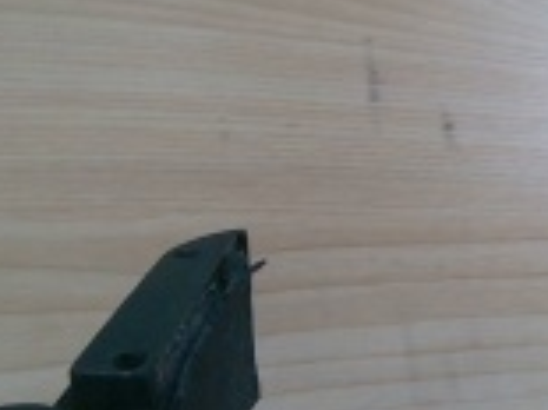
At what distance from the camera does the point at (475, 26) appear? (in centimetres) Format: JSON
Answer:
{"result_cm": 25.1}
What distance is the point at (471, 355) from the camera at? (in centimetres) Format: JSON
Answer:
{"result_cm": 17.3}
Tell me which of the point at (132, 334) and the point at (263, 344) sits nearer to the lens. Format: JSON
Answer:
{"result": "point at (132, 334)"}
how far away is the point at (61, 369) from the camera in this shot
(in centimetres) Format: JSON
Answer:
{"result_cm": 16.8}
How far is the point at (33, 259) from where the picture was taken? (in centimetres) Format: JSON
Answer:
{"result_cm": 18.5}
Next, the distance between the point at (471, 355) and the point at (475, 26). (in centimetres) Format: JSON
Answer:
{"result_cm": 12.5}
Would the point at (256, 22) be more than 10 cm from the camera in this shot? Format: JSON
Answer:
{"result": true}
